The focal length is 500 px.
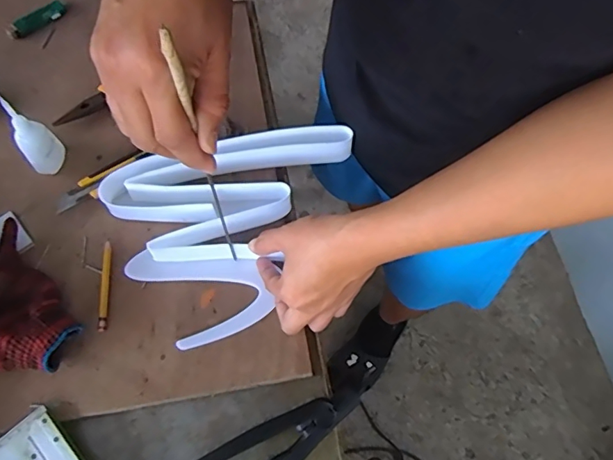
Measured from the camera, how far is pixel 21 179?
1.904 feet

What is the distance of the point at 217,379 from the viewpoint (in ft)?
1.604

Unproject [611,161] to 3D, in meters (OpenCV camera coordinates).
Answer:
(0.172, -0.039, 0.281)

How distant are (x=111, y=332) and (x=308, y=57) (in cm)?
135.1

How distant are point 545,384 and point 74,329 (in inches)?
44.02

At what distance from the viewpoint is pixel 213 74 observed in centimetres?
29.6

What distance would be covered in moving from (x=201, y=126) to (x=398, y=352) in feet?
3.459

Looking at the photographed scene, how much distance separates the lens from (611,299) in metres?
1.168

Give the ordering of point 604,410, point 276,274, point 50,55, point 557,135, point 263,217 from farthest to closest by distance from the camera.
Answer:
1. point 604,410
2. point 50,55
3. point 263,217
4. point 276,274
5. point 557,135

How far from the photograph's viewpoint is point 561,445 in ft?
3.795

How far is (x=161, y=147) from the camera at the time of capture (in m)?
0.308

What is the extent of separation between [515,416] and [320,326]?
36.00 inches

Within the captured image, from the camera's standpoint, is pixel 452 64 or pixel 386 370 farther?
pixel 386 370

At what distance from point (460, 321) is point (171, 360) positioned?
0.949m

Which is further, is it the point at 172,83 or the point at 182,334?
the point at 182,334

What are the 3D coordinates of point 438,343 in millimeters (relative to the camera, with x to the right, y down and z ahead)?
(335, 287, 1263)

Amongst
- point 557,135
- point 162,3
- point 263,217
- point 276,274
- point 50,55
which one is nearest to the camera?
point 162,3

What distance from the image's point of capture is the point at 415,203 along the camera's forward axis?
375 mm

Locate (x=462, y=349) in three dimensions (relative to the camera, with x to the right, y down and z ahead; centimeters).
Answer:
(39.2, 30.1, 125.6)

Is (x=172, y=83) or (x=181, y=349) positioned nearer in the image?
(x=172, y=83)

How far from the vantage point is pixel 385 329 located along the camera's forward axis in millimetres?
1249

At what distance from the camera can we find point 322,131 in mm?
566

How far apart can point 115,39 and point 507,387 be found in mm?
1221
